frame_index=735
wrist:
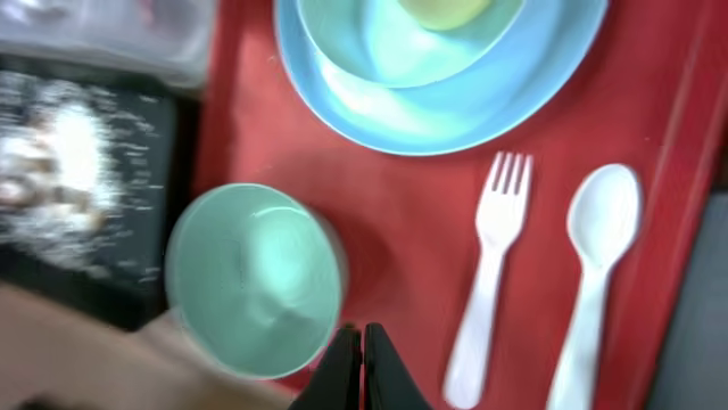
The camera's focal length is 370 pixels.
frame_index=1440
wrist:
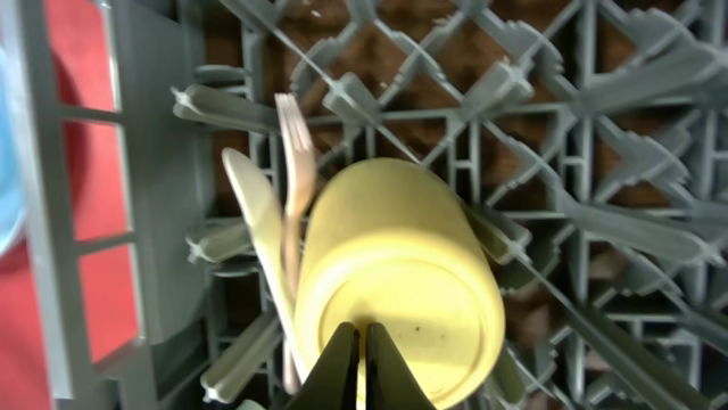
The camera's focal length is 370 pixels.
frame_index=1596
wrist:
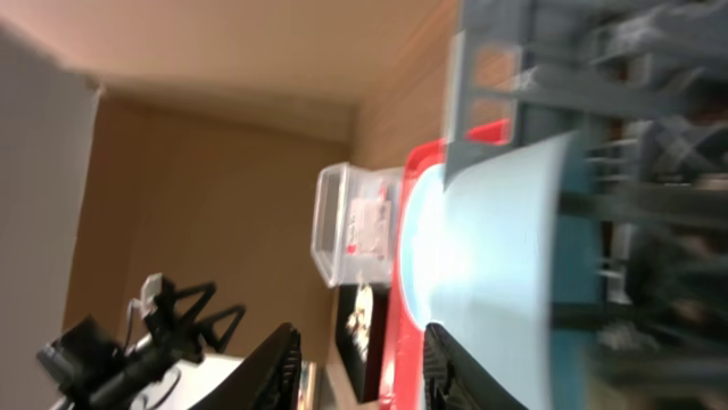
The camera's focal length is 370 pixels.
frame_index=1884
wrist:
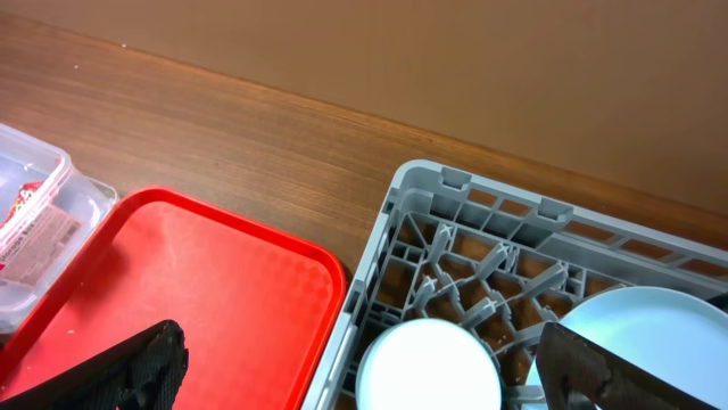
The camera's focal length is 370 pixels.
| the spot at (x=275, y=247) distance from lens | 42.6 cm |
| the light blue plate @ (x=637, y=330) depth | 28.1 cm |
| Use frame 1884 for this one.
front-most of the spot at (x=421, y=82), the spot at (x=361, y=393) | The spot at (x=361, y=393) |
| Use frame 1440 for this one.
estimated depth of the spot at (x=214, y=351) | 21.5 cm |
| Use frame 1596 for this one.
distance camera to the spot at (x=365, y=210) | 53.1 cm |
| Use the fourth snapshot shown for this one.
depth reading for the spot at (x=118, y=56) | 58.3 cm |
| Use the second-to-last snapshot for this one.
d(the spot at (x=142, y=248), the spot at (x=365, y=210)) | 80.0 cm |
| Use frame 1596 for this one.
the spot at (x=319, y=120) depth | 111.9 cm |
